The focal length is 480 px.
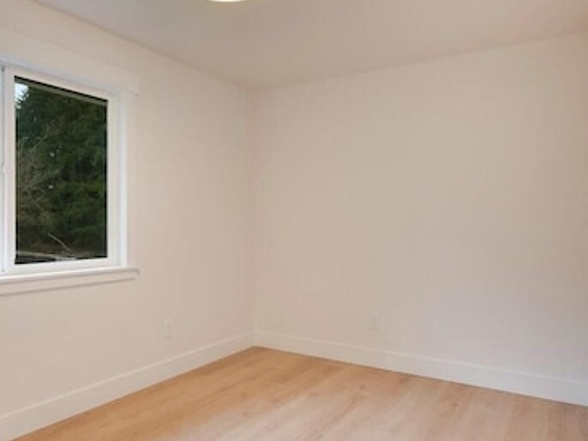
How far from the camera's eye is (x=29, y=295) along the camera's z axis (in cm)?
257

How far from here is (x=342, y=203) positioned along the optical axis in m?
4.19

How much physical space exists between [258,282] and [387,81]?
2.15 m

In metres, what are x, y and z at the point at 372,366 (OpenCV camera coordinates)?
(0.63, 1.20, 4.01)

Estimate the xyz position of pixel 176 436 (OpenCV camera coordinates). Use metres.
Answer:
(-0.66, 1.21, 2.57)

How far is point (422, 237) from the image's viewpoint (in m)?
3.86

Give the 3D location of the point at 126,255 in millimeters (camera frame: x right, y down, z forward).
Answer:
(-1178, 244, 3210)

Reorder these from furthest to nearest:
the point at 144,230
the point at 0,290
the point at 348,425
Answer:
the point at 144,230 → the point at 348,425 → the point at 0,290

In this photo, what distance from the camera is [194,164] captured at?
12.6ft

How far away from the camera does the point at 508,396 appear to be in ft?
11.3

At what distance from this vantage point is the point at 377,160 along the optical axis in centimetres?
404

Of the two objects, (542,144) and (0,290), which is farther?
(542,144)

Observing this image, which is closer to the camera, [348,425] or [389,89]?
[348,425]

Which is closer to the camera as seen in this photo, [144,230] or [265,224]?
[144,230]

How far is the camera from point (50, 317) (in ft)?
8.79

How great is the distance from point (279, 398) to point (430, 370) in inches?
50.2

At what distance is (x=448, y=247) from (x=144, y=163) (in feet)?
7.76

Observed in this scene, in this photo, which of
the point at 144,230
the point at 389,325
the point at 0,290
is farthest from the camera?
the point at 389,325

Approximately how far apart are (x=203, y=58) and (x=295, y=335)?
8.33 ft

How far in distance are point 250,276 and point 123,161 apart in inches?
71.7

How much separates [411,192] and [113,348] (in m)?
2.53

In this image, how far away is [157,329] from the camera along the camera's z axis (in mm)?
3444

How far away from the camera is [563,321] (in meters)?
3.41
